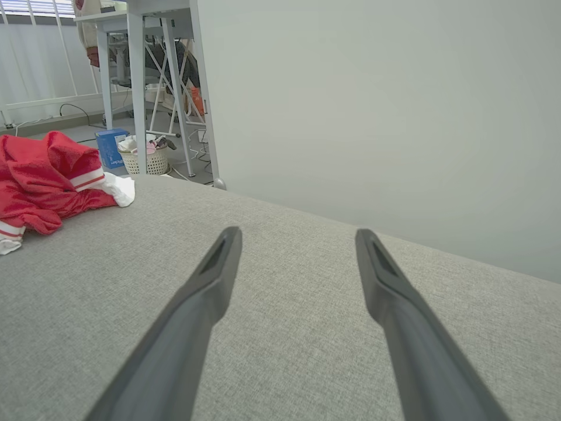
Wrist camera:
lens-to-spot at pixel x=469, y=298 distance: 10 in
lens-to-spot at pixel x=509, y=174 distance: 16 in
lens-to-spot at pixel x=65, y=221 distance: 15 in
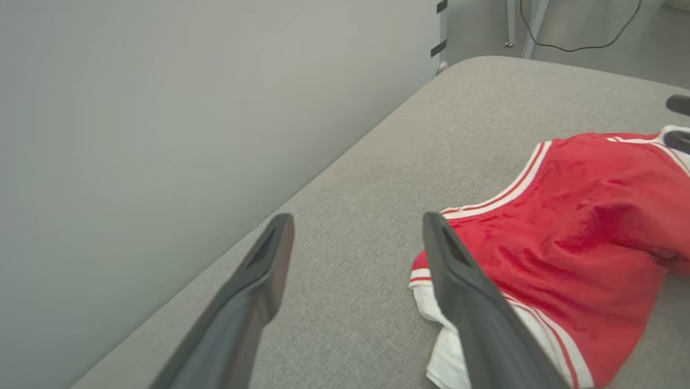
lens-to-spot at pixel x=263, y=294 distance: 3 in
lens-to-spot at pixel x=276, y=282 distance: 3 in
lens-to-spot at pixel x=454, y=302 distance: 3 in
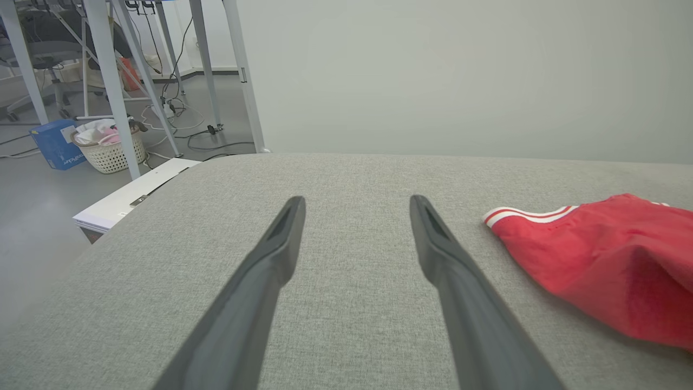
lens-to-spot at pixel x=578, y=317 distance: 8 in
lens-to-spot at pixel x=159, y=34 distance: 87 in
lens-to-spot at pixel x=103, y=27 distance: 29 in
